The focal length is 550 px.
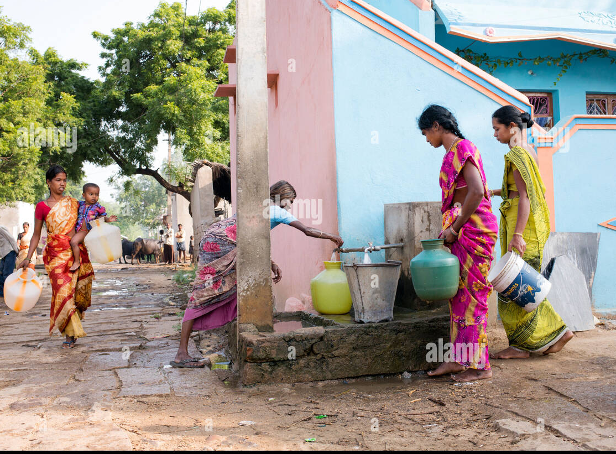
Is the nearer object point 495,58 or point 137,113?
point 495,58

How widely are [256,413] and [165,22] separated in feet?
64.6

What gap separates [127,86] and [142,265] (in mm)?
7222

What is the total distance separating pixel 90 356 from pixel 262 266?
6.84ft

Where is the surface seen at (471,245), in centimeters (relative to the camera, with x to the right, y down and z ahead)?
(108, 13, 367)

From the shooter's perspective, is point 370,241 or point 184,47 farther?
point 184,47

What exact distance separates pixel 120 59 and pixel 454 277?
19761 millimetres

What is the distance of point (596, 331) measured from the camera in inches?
211

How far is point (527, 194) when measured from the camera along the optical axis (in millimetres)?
4015

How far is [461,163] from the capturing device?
3.59m

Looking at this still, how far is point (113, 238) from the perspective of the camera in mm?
5415

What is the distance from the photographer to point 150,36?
65.3ft

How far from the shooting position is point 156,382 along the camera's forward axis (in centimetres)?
392

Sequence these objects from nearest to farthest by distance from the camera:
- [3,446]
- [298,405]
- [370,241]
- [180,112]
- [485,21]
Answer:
[3,446]
[298,405]
[370,241]
[485,21]
[180,112]

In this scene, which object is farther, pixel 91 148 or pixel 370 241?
pixel 91 148

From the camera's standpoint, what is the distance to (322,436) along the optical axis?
2.80m

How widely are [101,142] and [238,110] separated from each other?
17.7m

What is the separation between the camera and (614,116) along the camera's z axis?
257 inches

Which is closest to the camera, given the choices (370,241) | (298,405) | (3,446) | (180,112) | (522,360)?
(3,446)

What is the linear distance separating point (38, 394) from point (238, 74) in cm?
257

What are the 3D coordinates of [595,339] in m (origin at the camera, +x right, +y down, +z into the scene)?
(2.52, 0.98, 4.87)

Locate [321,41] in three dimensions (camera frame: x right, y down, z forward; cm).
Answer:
(13, -178, 530)

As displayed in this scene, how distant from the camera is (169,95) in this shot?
18.5 metres
